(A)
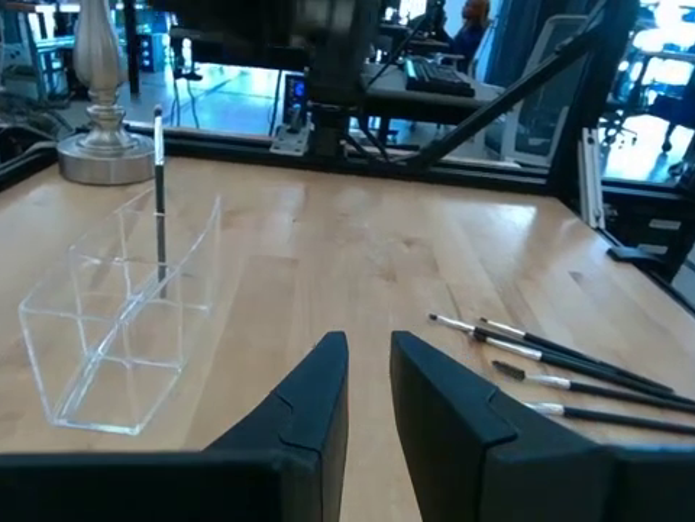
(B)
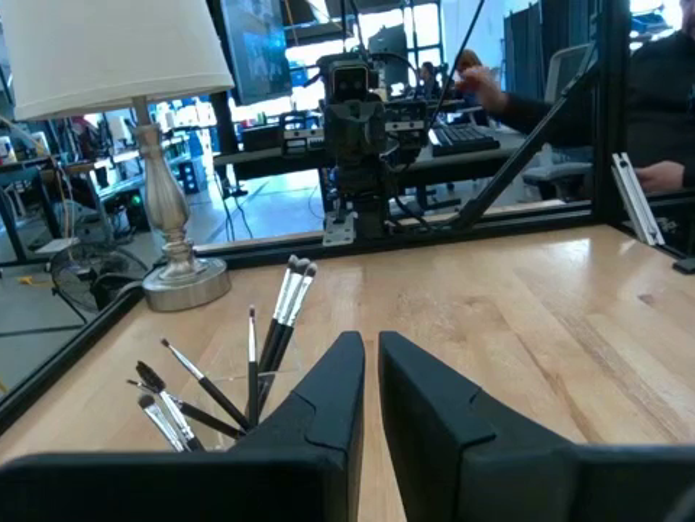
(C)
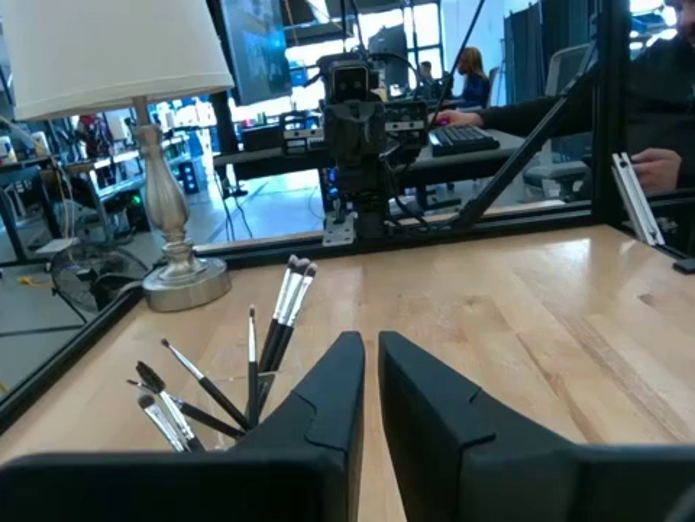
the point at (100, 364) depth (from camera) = 22 inches
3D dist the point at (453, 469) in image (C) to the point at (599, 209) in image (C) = 32 inches
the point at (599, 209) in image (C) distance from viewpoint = 30 inches
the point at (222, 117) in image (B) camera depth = 45 inches
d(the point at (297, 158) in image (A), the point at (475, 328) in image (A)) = 16 inches
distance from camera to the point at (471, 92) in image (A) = 43 inches
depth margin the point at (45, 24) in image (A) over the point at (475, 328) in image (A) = 125 inches
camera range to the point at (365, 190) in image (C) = 30 inches
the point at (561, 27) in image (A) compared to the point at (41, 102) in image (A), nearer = The point at (561, 27) in image (A)
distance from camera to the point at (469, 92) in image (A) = 43 inches
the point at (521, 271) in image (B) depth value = 25 inches
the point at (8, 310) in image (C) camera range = 127 inches
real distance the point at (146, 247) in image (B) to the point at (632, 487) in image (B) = 145 inches
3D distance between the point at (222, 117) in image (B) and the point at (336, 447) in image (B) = 47 inches
